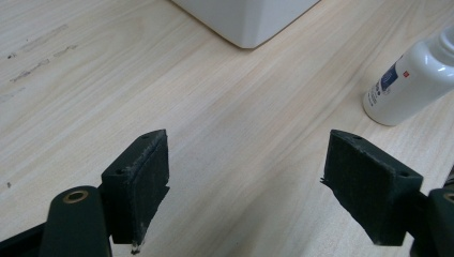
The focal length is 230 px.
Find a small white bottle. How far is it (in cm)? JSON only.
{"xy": [417, 81], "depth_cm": 12.5}
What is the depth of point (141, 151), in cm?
7.8
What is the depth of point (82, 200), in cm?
6.3
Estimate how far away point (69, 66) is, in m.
0.175
